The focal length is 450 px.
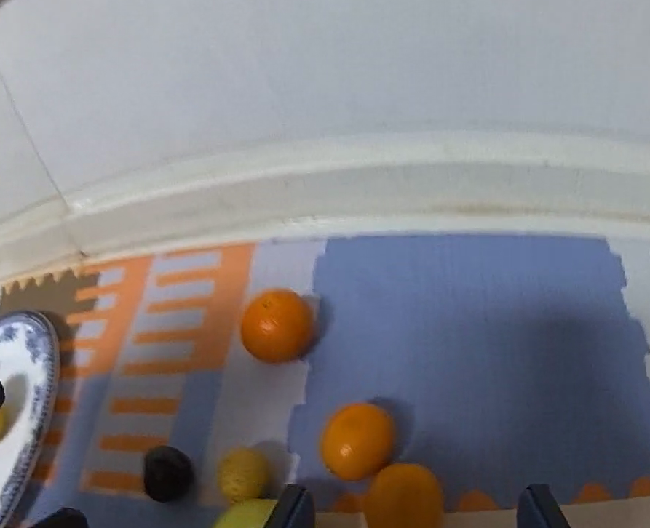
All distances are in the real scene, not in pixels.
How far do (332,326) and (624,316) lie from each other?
172mm

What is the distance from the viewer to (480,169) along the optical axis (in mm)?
283

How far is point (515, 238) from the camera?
0.901ft

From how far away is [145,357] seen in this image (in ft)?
0.882

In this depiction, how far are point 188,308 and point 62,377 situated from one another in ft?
0.359

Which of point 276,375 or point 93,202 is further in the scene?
point 93,202

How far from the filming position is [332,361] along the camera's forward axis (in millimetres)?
235

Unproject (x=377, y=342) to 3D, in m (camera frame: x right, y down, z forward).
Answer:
(0.028, 0.042, 0.238)

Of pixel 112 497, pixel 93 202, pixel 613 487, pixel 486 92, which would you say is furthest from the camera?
pixel 93 202

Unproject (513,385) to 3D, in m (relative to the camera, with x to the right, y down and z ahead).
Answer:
(0.093, 0.059, 0.202)

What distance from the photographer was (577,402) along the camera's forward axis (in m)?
0.187

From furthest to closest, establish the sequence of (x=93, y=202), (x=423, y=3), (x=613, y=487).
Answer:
(x=93, y=202) > (x=423, y=3) > (x=613, y=487)

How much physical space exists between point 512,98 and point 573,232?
0.100m

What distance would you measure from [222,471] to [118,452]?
86mm

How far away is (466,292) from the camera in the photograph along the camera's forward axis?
0.251 metres

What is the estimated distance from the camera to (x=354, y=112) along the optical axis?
0.286 meters

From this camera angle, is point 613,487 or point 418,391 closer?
point 613,487

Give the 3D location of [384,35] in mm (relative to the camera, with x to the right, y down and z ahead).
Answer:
(28, -140, 245)

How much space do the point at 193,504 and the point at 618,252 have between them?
29.6cm

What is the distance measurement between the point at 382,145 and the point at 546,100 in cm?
11.2

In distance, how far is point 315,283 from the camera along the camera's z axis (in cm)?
27.9

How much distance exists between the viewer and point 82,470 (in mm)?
219

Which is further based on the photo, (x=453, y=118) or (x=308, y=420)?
(x=453, y=118)
